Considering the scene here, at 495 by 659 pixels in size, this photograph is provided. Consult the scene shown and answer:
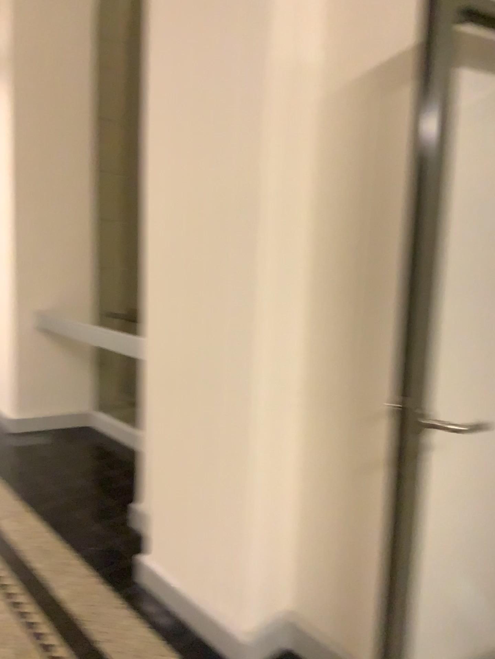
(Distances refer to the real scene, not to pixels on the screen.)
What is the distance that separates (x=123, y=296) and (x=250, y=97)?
309cm

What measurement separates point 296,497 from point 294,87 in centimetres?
143

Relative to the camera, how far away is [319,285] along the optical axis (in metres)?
1.91

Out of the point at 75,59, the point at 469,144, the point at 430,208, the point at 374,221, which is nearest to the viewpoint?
the point at 430,208

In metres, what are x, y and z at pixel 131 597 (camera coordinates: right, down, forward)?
(-0.50, 1.15, 2.35)

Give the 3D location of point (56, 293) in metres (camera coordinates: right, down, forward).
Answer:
(-1.50, -0.27, 4.30)

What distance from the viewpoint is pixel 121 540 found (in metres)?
2.74

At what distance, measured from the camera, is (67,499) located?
319 cm

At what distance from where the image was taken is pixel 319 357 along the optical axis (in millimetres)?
1939

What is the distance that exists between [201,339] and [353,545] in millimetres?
894

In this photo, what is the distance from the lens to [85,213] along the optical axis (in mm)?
4398

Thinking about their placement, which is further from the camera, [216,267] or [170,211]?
[170,211]

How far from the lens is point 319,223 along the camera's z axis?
1.89 m

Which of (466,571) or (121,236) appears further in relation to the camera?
(121,236)

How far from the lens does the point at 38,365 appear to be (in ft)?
14.0

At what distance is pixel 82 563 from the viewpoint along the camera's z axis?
2.57m

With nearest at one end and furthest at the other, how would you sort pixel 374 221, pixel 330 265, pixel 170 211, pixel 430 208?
pixel 430 208, pixel 374 221, pixel 330 265, pixel 170 211

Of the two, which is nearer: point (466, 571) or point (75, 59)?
point (466, 571)

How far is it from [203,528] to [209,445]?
336 millimetres

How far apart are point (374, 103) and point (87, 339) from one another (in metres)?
2.53

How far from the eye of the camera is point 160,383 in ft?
7.40

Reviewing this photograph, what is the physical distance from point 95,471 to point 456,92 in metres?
3.10

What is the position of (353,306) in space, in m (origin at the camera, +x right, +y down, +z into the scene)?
(0.34, -0.07, 1.81)
